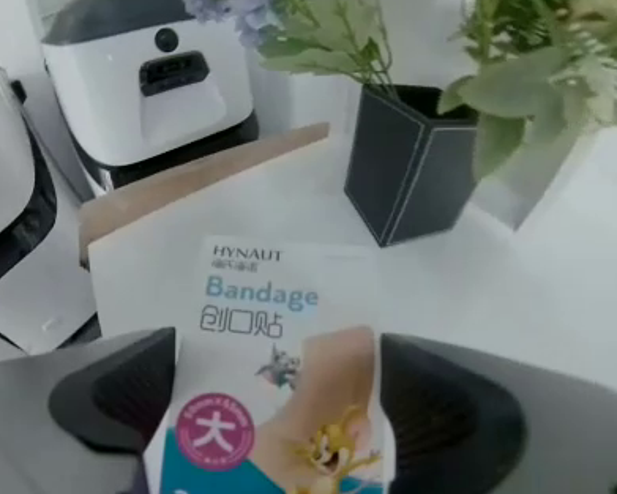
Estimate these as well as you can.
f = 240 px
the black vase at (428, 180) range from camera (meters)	0.164
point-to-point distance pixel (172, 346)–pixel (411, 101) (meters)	0.242
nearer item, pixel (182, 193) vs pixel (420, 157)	pixel (420, 157)
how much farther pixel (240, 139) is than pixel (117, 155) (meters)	0.219
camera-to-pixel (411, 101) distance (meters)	0.181
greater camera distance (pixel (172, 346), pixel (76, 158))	pixel (76, 158)
